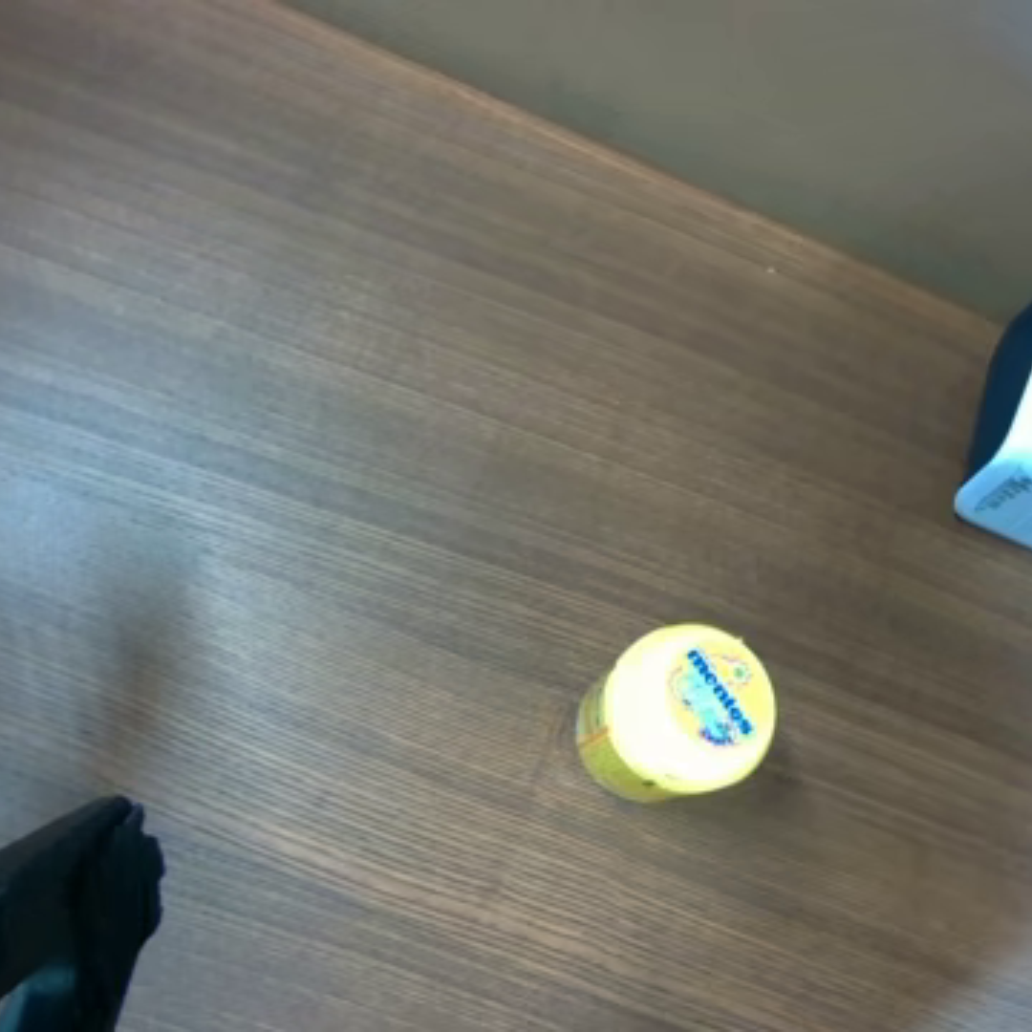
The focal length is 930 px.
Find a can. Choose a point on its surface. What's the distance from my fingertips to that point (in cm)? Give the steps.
Where the fingertips would meet: at (611, 847), depth ≈ 9.5 cm
Can: at (680, 712), depth ≈ 30.1 cm
Forward = object depth − fingertip depth = 30.1 − 9.5 = 20.6 cm
Right of the fingertips ≈ 2.0 cm
Down from the fingertips ≈ 2.9 cm
Total distance = √(forward² + right² + down²) = √(20.6² + 2.0² + 2.9²) = 20.9 cm
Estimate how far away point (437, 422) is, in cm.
42.7
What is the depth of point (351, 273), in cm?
44.5
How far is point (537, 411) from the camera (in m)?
0.440
